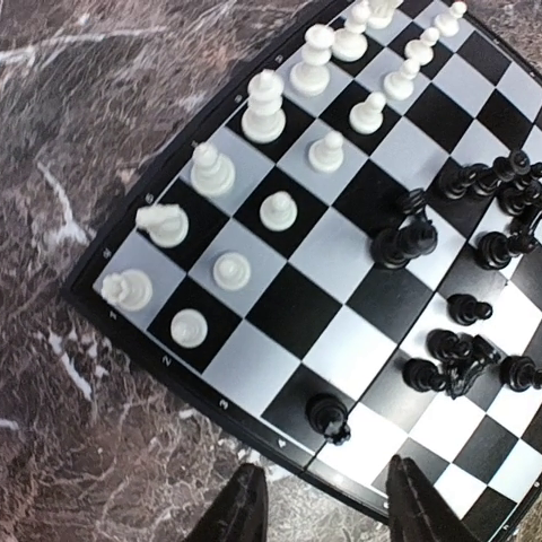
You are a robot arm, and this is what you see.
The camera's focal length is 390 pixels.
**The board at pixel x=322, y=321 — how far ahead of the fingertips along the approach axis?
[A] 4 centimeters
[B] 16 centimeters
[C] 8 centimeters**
[C] 8 centimeters

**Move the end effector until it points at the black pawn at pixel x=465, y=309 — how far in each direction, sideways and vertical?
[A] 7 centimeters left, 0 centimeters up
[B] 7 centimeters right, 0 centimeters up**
[B] 7 centimeters right, 0 centimeters up

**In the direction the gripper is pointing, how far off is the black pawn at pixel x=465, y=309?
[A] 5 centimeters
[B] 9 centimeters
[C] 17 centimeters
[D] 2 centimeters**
[B] 9 centimeters

